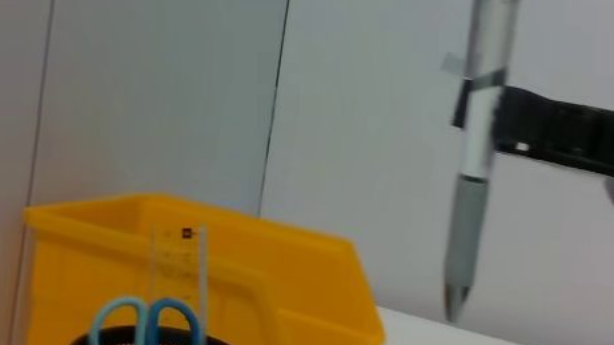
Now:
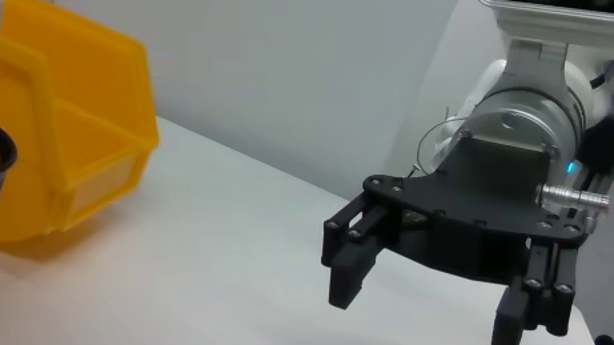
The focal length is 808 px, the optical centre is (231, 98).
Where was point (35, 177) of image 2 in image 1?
out of view
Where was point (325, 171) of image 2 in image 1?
[575, 340]
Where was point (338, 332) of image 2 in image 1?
out of view
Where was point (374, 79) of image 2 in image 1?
[603, 231]
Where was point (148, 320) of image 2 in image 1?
out of view
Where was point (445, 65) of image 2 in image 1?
out of view
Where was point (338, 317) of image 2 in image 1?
out of view
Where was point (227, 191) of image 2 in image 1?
out of view
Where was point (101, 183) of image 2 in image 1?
out of view
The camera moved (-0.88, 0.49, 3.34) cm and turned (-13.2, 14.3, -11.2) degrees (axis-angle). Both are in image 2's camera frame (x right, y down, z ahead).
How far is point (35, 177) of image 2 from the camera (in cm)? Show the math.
Match in image 1: out of view, so can't triangulate
Depth ~ 44.0 cm
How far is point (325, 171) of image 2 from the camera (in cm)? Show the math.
Match in image 1: (575, 340)
Lens distortion: small
Without the rotation = (575, 340) rotated by (13.2, -14.3, 11.2) degrees = (316, 175)
Parallax in x = 316 - 325 = -9 px, too small to triangulate
Depth ~ 86.1 cm
